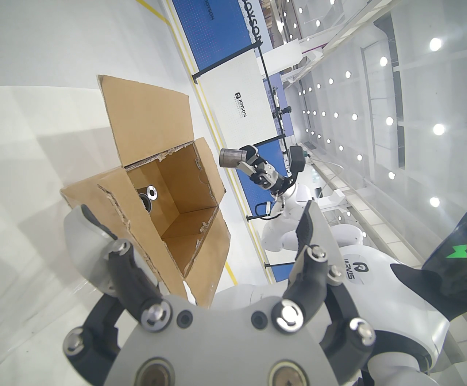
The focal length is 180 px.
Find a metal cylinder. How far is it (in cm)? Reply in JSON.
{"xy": [232, 157], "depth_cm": 46.1}
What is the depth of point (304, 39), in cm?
451.9
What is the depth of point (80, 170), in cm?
34.4
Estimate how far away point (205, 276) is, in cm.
40.1
